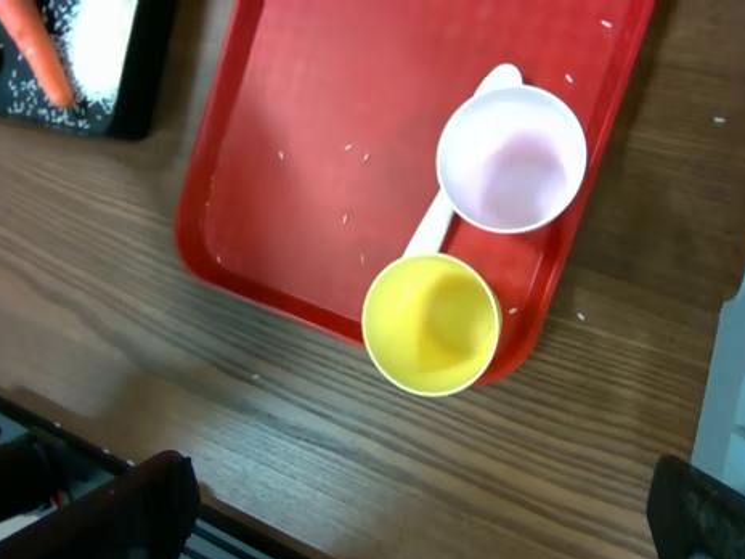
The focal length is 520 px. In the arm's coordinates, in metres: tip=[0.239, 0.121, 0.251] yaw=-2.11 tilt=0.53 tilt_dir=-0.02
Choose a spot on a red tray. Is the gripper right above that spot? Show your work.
Red tray: pixel (352, 73)
Going straight down, the gripper lands at: (526, 355)
Gap right in the image ≈ -0.128 m
Gap up in the image ≈ 0.203 m
Image right, in the arm's axes = (cos(yaw), sin(yaw)) = (cos(-2.11), sin(-2.11)) = (-0.513, -0.858)
Image up, in the arm's axes = (-sin(yaw), cos(yaw)) = (0.858, -0.513)
Move = gap right · image right + gap up · image up = -0.128 · (-0.513, -0.858) + 0.203 · (0.858, -0.513) = (0.240, 0.006) m
Target = tip + move = (0.239, 0.121) + (0.240, 0.006) = (0.479, 0.127) m
Distance to move = √(0.240² + 0.006²) = 0.240 m
Lined up (within 0.02 m)? 0.240 ≥ 0.02, so no
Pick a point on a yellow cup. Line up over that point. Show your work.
Yellow cup: pixel (431, 312)
Going straight down, the gripper lands at: (526, 355)
Gap right in the image ≈ -0.066 m
Gap up in the image ≈ 0.026 m
Image right, in the arm's axes = (cos(yaw), sin(yaw)) = (cos(-2.11), sin(-2.11)) = (-0.513, -0.858)
Image up, in the arm's axes = (-sin(yaw), cos(yaw)) = (0.858, -0.513)
Move = gap right · image right + gap up · image up = -0.066 · (-0.513, -0.858) + 0.026 · (0.858, -0.513) = (0.056, 0.043) m
Target = tip + move = (0.239, 0.121) + (0.056, 0.043) = (0.295, 0.164) m
Distance to move = √(0.056² + 0.043²) = 0.071 m
Already lined up (within 0.02 m)? 0.071 ≥ 0.02, so no
